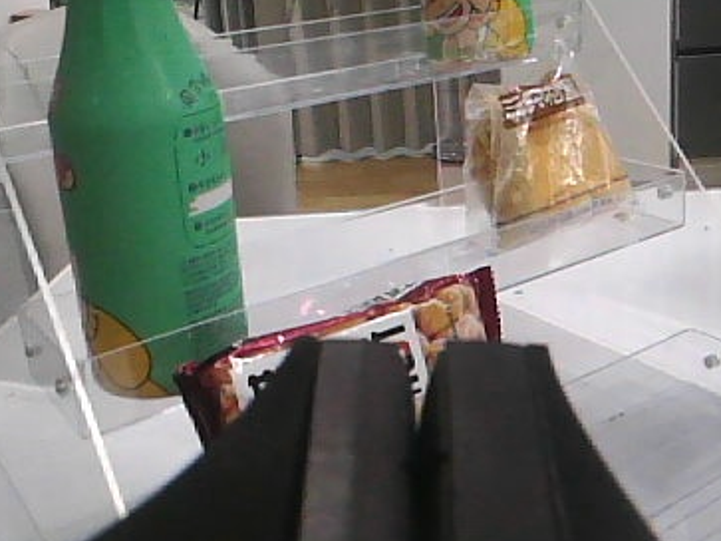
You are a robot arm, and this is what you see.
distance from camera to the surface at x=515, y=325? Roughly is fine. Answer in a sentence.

From the viewpoint of this photo, the surface at x=515, y=325 is 68 centimeters away.

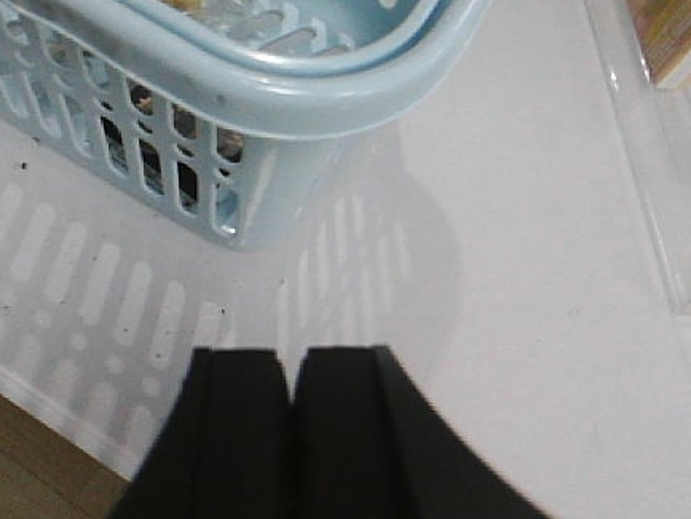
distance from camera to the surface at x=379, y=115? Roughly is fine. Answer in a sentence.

From the viewpoint of this photo, the surface at x=379, y=115 is 23 centimeters away.

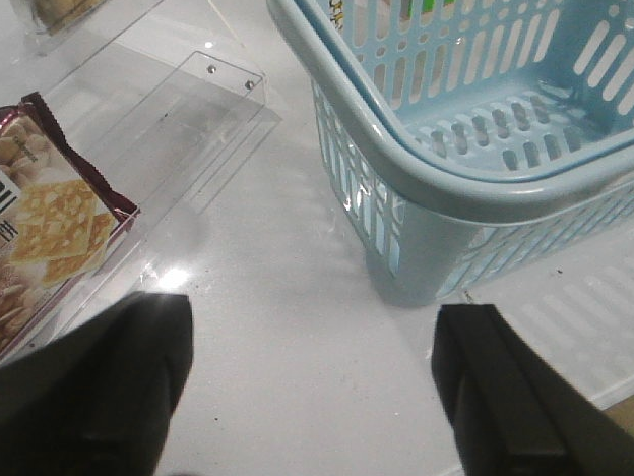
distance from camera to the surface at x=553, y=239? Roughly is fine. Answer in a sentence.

From the viewpoint of this photo, the surface at x=553, y=239 is 35 centimeters away.

